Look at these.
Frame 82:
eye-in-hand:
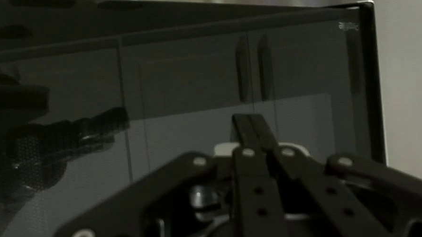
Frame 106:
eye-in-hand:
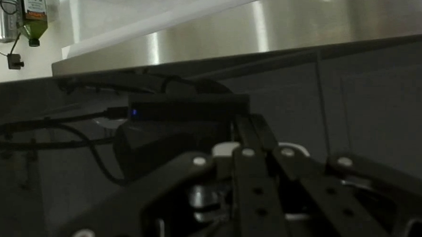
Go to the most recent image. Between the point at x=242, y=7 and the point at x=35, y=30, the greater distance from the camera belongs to the point at x=35, y=30.
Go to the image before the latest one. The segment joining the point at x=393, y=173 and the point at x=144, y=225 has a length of 3.2 inches.
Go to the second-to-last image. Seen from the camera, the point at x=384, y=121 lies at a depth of 15.6 inches.
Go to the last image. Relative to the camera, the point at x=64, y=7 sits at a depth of 58.1 inches.
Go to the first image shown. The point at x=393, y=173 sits 4.7 inches from the camera.
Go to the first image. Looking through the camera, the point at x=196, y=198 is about 4.8 inches away.
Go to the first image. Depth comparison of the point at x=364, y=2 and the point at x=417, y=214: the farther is the point at x=364, y=2.
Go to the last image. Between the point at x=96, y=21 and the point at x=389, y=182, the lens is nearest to the point at x=389, y=182.
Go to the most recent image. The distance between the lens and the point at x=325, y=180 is 4.2 inches.
